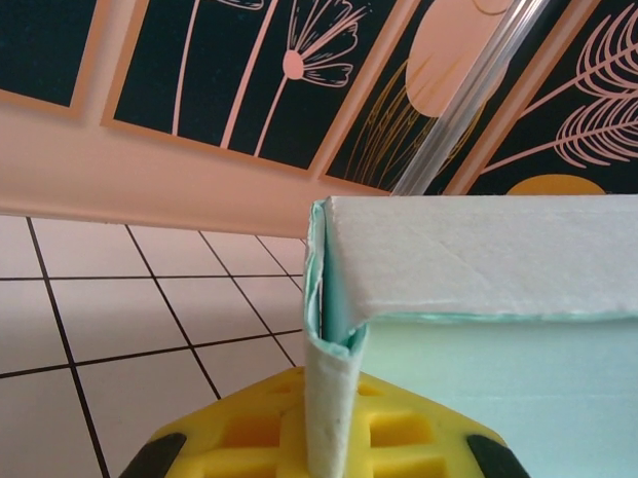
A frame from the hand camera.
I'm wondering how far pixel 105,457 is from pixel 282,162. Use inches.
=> The distance is about 18.0 in.
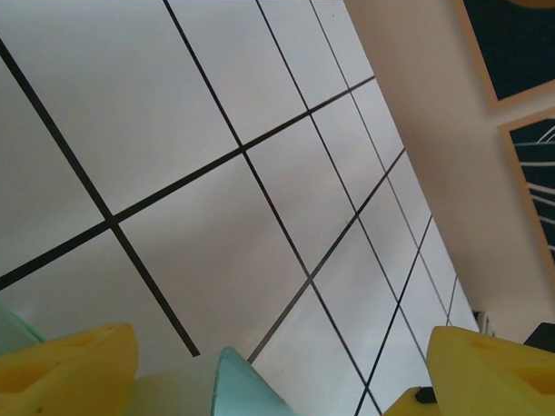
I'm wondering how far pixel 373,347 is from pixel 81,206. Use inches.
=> The distance is about 9.7 in.
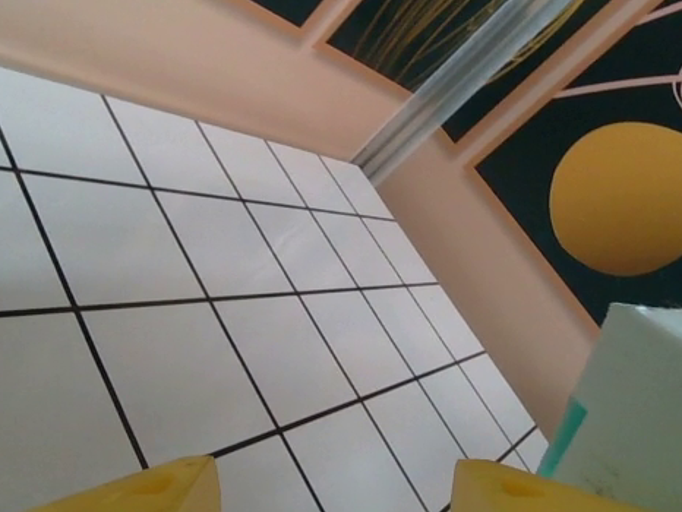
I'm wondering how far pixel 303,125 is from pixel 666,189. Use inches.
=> The distance is about 16.5 in.
